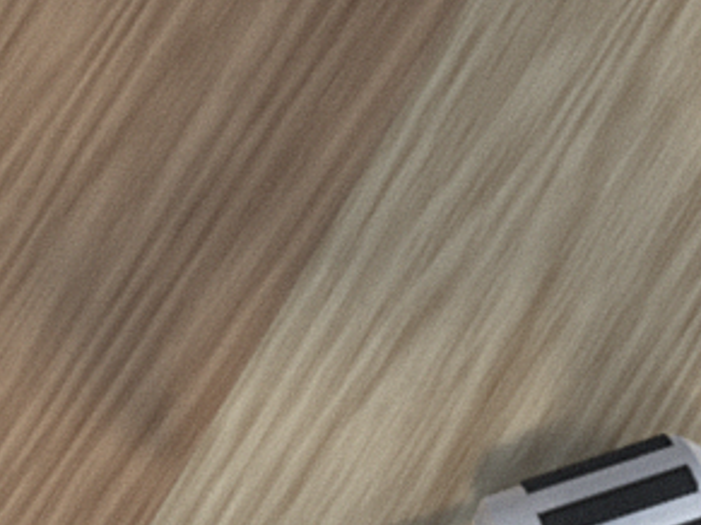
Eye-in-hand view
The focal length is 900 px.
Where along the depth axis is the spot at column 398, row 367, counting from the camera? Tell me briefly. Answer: The depth is 0.167 m.
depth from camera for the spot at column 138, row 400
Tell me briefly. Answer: Around 0.167 m.
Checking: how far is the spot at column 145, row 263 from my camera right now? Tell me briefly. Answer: 0.168 m or so.
